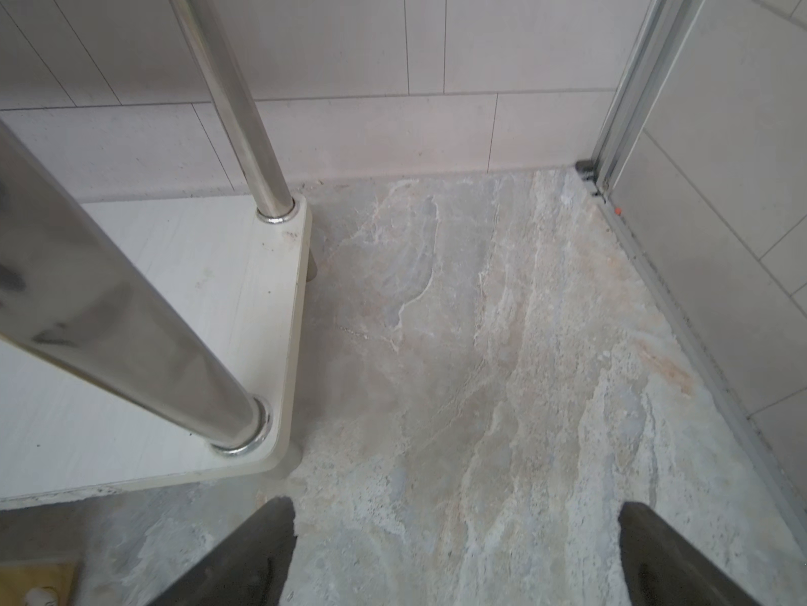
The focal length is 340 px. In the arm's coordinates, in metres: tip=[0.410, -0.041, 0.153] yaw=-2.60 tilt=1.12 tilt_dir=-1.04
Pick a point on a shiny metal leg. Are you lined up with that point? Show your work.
Shiny metal leg: at (194, 26)
Spot straight below the gripper: (447, 561)
Offset right in the image ≈ -0.132 m
Offset up in the image ≈ 0.189 m
Image right, in the arm's axes = (cos(yaw), sin(yaw)) = (cos(-2.60), sin(-2.60)) = (-0.857, -0.516)
Image up, in the arm's axes = (-sin(yaw), cos(yaw)) = (0.516, -0.857)
Move = offset right × image right + offset up × image up = -0.132 × (-0.857, -0.516) + 0.189 × (0.516, -0.857) = (0.211, -0.094) m
Goal = tip + move = (0.410, -0.041) + (0.211, -0.094) = (0.621, -0.135) m
Distance to move = √(0.211² + (-0.094)²) = 0.231 m
Lined up (within 0.02 m)? 0.231 ≥ 0.02, so no
